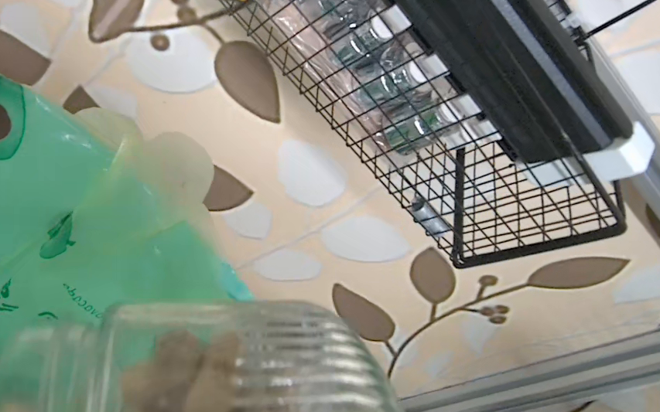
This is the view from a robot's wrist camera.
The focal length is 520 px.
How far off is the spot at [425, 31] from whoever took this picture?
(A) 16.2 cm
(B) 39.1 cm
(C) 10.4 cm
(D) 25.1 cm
D
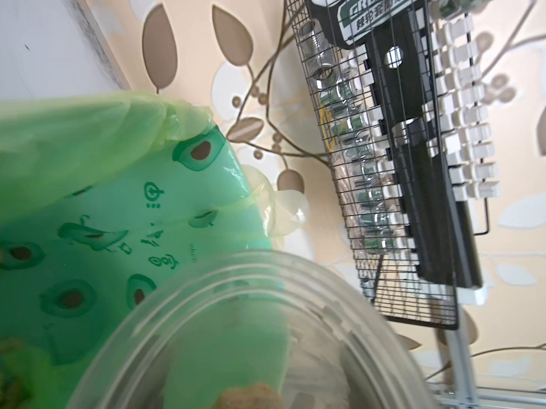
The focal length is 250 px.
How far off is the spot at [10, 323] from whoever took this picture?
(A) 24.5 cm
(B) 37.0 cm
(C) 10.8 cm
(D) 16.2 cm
A
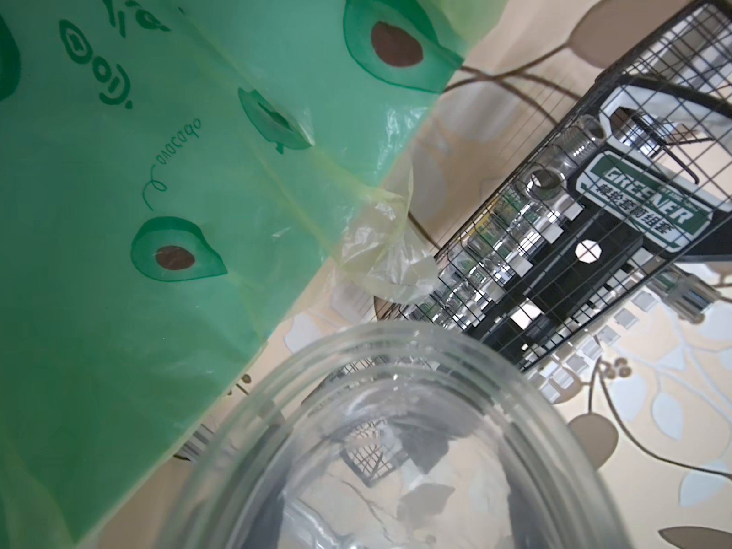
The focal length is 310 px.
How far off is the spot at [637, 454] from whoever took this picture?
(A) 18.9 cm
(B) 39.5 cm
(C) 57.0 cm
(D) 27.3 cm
B
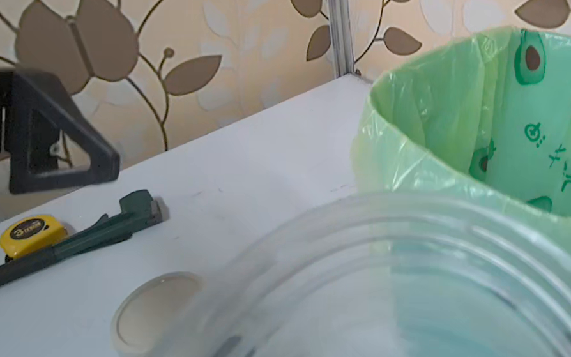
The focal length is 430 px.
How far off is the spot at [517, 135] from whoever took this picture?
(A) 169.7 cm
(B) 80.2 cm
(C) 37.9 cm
C
